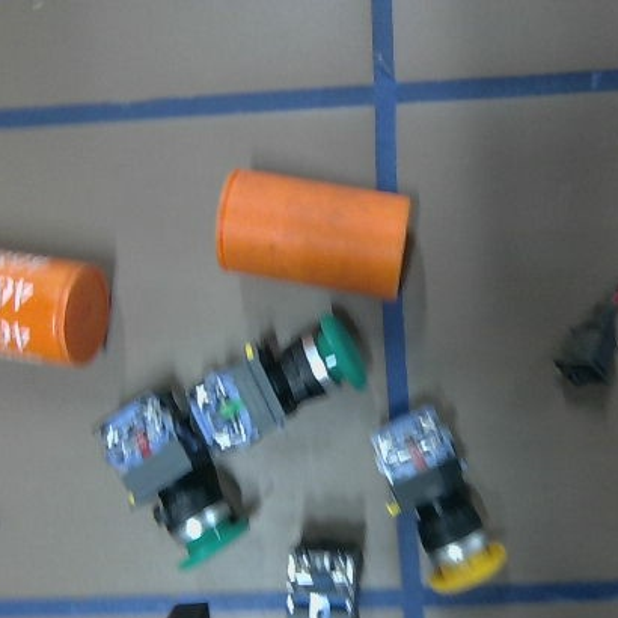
From one end to the other, the orange cylinder at (294, 229) is roughly 8.1 cm.
The real-world width of the orange cylinder at (294, 229) is close to 4.4 cm.
The range from the camera to the orange cylinder at (294, 229) is 29.9 cm.
